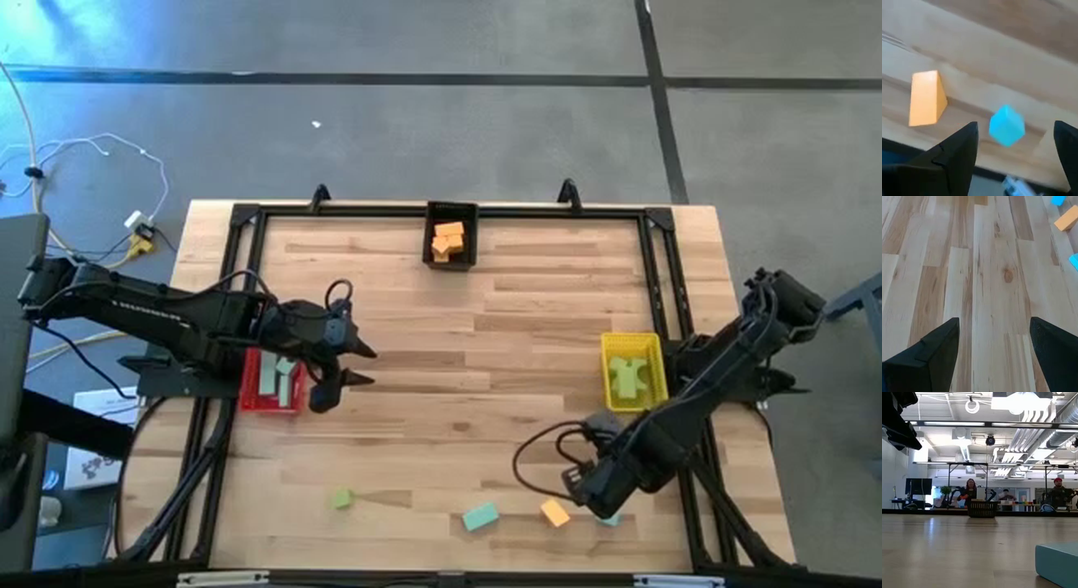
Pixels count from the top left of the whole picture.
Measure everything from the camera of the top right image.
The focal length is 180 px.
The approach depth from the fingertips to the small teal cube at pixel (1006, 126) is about 68 millimeters.
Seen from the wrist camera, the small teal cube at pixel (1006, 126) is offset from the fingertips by 5 millimeters left.
